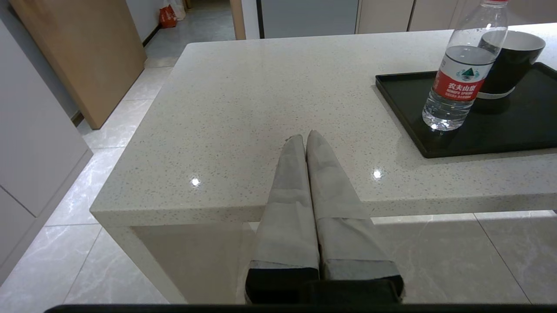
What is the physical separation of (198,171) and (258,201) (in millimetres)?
103

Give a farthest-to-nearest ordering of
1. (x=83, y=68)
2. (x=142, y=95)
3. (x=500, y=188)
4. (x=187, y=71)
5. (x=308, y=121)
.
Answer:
(x=142, y=95)
(x=83, y=68)
(x=187, y=71)
(x=308, y=121)
(x=500, y=188)

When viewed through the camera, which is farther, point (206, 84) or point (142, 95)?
point (142, 95)

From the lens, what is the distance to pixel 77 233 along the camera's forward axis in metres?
1.112

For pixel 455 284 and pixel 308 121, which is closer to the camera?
pixel 308 121

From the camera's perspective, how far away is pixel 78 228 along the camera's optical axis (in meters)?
1.125

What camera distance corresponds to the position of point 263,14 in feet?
5.536

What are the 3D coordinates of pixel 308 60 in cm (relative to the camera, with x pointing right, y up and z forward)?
(7.1, 23.8, 67.4)

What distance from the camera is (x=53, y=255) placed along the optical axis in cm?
104.7

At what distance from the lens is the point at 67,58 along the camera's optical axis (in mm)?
1442

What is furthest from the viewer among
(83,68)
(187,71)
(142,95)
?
(142,95)

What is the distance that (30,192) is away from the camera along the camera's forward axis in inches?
43.16

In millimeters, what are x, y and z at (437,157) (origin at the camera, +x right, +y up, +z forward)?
(237, 4, 421)

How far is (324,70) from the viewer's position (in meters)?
0.633

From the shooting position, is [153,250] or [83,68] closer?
[153,250]

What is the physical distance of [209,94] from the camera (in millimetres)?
562

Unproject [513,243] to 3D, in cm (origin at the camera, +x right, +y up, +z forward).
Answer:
(88.5, -31.3, 105.6)

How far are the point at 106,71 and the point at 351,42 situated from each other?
5.492 ft

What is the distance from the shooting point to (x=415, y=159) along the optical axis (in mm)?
419

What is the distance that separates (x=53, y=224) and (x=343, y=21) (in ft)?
6.026

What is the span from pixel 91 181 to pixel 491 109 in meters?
1.529

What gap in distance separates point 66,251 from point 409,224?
1.341 meters

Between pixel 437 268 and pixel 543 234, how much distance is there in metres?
0.478
